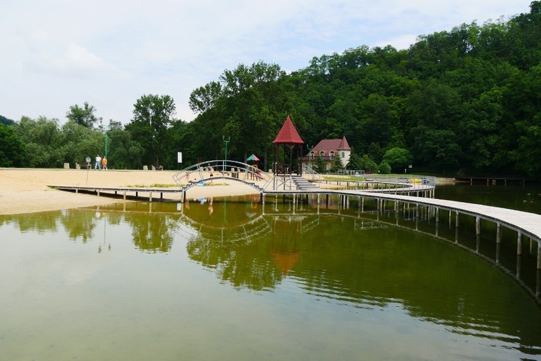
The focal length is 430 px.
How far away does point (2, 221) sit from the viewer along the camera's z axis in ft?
63.5

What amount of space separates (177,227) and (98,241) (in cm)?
447

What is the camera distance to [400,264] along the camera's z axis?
13141 millimetres

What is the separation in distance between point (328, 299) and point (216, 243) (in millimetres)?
7492

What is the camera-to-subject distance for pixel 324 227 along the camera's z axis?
67.7ft

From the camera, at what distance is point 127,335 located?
25.1 ft

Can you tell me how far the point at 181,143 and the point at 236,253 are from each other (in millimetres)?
64984

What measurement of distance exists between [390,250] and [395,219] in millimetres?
9800

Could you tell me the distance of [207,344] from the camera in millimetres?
7324

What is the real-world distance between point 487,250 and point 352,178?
40152 mm

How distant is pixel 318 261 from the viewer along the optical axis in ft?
44.0

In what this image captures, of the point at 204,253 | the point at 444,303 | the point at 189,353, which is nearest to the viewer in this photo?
the point at 189,353

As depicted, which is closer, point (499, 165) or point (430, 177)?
point (430, 177)

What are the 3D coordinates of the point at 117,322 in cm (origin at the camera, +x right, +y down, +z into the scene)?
(-293, 272, 819)

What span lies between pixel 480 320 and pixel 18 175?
34111 millimetres

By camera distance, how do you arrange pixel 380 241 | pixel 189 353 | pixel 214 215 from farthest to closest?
pixel 214 215 > pixel 380 241 > pixel 189 353

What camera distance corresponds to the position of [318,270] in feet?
40.4

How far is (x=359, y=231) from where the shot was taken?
65.0ft

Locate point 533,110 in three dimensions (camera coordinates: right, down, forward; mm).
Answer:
(38950, -10409, 63281)

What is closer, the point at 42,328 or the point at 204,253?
the point at 42,328

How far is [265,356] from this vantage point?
6949 millimetres

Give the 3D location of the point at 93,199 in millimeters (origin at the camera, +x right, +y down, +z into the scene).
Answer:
(-12333, 1306, 29750)

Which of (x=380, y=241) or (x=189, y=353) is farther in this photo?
(x=380, y=241)
